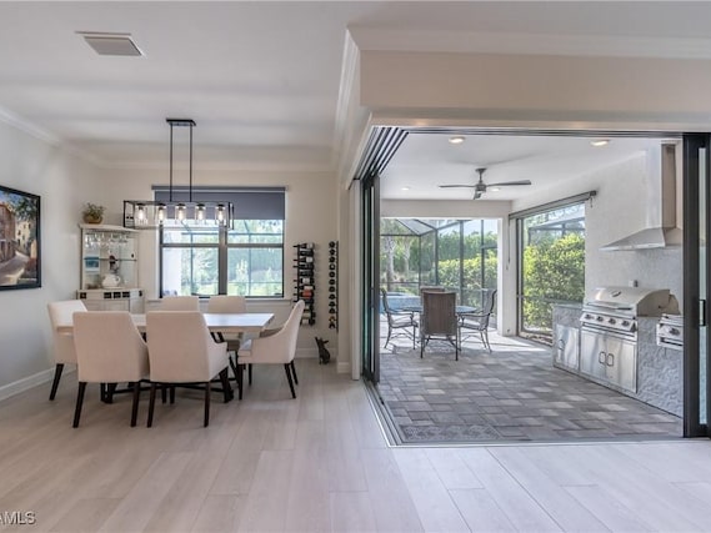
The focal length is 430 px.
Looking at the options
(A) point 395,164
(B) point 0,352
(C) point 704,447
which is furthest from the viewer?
(A) point 395,164

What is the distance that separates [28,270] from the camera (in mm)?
4208

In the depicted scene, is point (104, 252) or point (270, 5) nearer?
point (270, 5)

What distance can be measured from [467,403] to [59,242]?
15.4 ft

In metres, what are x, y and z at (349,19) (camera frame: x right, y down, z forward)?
(-0.04, -1.42, 2.45)

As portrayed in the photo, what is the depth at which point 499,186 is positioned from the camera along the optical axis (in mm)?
6034

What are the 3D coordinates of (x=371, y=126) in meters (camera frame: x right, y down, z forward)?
(0.10, -0.90, 2.74)

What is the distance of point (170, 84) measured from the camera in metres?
3.34

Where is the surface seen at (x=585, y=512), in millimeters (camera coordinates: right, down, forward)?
(1126, 1206, 2111)

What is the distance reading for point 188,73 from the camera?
315 cm

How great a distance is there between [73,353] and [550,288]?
6.49 m

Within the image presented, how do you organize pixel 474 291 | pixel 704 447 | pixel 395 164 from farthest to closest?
pixel 474 291, pixel 395 164, pixel 704 447

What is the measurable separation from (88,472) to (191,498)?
0.78 metres

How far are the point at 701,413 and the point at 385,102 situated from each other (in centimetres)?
310

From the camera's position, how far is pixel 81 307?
4298mm

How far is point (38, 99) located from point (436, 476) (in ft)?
14.2

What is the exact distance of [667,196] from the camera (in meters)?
4.35

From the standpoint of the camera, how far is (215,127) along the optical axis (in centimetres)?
433

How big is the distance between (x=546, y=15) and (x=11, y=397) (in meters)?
5.22

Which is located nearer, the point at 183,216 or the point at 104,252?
the point at 183,216

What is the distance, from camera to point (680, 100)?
9.03 ft

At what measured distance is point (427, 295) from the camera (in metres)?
5.96
